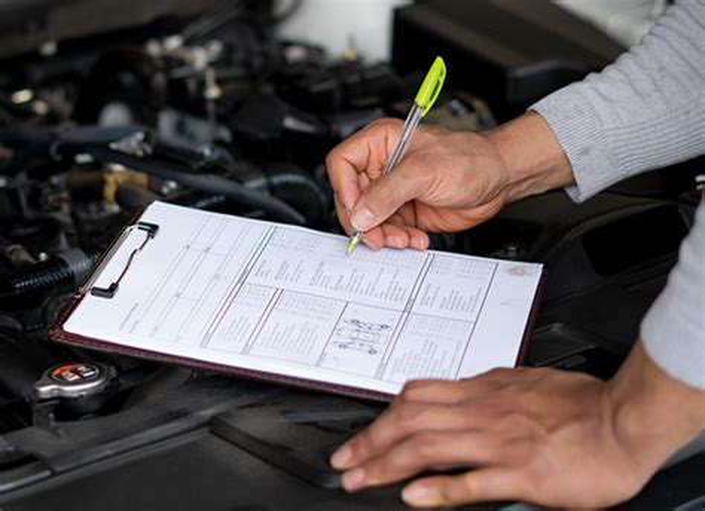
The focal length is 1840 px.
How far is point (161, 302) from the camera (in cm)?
115.9
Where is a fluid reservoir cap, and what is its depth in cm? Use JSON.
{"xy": [73, 381], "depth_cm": 112.4}
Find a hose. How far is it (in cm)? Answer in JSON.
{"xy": [201, 183], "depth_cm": 136.2}
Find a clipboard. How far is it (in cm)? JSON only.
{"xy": [143, 352], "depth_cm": 111.4}
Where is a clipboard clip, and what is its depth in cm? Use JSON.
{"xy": [109, 257], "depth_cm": 119.4}
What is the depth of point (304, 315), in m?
1.148
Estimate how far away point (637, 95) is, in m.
1.282
